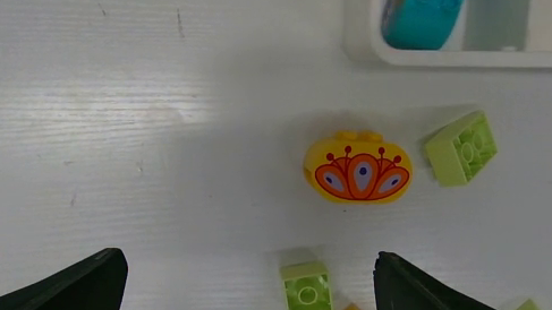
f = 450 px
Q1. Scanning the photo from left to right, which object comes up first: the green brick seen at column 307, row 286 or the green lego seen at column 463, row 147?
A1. the green brick

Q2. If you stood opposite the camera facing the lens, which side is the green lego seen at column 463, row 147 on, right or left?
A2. left

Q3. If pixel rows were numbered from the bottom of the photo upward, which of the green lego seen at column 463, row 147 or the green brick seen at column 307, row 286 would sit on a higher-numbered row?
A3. the green lego

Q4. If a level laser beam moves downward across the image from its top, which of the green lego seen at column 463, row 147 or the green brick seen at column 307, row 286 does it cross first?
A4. the green lego

